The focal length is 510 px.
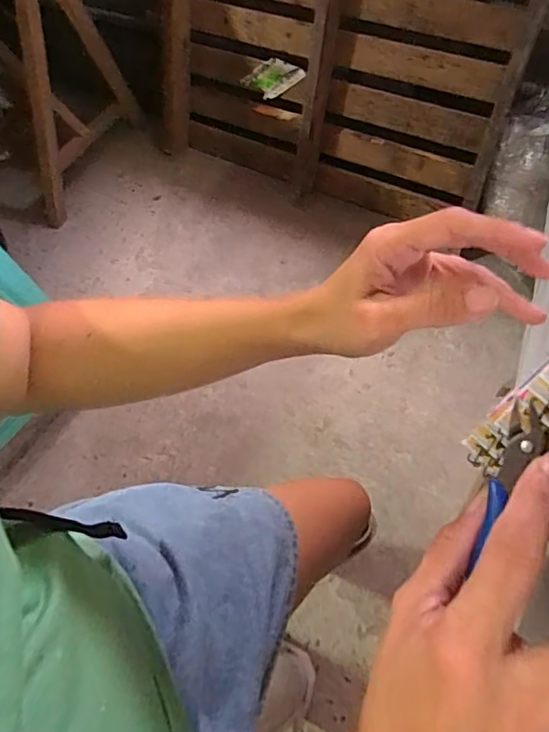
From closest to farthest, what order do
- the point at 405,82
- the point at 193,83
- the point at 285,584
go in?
the point at 285,584 < the point at 405,82 < the point at 193,83

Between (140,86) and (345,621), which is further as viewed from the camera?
(140,86)

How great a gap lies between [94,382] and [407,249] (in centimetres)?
21.6

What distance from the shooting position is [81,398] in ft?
1.166

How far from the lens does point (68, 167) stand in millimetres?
1428

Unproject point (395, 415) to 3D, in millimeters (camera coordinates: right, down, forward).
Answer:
(268, 81, 1150)

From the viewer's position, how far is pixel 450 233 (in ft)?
0.759

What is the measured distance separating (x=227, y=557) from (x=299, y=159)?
1201mm

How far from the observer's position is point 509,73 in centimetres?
98.3

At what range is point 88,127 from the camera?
1.411 metres

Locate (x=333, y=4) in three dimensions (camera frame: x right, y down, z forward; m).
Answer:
(0.146, -0.893, 1.053)

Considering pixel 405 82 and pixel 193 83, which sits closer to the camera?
pixel 405 82

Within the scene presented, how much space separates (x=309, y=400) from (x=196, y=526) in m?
0.724

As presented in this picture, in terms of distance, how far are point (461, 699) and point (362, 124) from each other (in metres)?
1.311

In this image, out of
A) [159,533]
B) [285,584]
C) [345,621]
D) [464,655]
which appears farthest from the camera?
[345,621]

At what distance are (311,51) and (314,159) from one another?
0.302 m

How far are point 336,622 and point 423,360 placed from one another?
1.734 feet

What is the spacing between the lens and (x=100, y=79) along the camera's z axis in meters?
1.325

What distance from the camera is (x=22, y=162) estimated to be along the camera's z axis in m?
1.456

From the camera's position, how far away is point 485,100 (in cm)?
104.6

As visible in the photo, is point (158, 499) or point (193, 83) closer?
point (158, 499)

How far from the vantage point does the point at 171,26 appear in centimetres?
132.6

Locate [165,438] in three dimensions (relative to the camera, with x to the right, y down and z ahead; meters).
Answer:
(-0.226, 0.123, 1.163)
